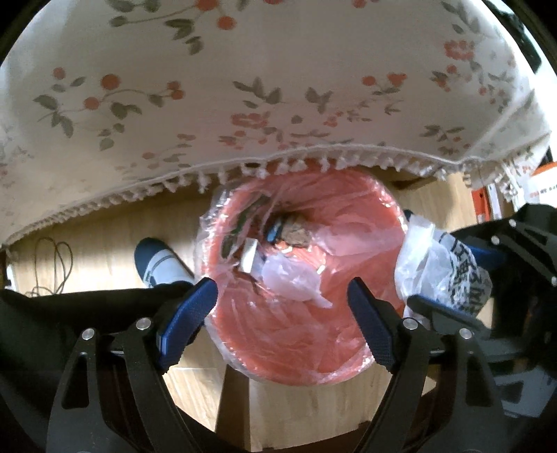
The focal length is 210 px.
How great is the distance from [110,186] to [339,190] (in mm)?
308

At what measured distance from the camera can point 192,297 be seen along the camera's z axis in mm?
92

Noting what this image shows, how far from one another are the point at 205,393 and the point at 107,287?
16.61 inches

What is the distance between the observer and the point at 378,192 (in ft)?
0.900

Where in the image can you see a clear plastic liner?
(209, 237)

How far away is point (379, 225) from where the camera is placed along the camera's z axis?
0.307 metres

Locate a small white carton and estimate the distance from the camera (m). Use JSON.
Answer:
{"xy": [248, 256], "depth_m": 0.393}

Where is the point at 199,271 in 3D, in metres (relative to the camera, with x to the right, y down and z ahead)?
(-0.088, 0.052, 0.233)

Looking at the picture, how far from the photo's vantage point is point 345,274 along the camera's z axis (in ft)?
1.396

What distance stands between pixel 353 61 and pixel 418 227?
0.114m

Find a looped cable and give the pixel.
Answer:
(52, 258)

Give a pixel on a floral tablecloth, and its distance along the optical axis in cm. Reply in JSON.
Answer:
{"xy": [244, 87], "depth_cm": 10.9}

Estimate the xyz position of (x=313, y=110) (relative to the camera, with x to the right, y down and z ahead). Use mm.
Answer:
(28, -88, 144)

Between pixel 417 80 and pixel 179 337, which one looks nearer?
pixel 179 337

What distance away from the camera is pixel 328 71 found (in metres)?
0.103

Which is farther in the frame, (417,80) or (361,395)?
(361,395)

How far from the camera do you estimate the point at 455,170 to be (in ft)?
0.730

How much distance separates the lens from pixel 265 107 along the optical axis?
0.132 metres

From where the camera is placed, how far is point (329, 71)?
0.341 ft

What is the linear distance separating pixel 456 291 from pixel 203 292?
0.147 m

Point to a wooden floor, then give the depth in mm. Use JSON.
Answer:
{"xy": [104, 237], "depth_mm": 478}
